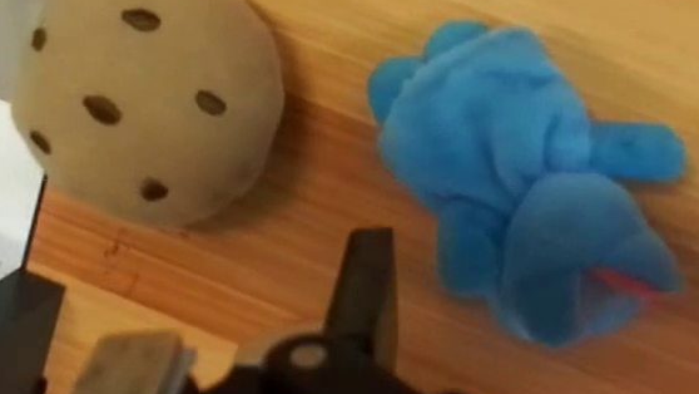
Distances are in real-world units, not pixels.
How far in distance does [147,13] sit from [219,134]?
26 mm

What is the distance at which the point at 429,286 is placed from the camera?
0.668 ft

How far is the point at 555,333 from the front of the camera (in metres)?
0.181

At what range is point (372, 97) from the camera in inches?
7.54

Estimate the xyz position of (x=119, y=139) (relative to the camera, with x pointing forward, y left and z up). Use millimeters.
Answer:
(178, 41, 11)

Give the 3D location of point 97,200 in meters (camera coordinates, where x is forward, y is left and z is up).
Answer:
(0.187, 0.047, 0.000)

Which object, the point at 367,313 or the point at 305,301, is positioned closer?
the point at 367,313

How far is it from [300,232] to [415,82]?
0.049 meters

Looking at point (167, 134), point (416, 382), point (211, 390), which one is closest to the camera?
point (211, 390)

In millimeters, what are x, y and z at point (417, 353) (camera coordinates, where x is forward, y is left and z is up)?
(209, -16, -35)

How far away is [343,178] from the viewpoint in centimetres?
20.4

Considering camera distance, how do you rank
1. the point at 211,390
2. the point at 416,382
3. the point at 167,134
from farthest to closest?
the point at 416,382, the point at 167,134, the point at 211,390

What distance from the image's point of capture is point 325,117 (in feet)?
0.662

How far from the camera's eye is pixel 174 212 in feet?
0.614

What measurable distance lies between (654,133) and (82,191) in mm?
111

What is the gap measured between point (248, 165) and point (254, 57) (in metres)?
0.021

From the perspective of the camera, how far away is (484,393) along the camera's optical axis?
207 mm

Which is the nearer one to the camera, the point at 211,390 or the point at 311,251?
the point at 211,390

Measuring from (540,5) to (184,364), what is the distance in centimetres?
10.5

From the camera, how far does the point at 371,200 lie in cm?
20.3

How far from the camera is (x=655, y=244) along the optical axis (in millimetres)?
174

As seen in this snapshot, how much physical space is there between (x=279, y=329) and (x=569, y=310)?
0.072 metres

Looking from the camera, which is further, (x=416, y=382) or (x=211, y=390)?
(x=416, y=382)
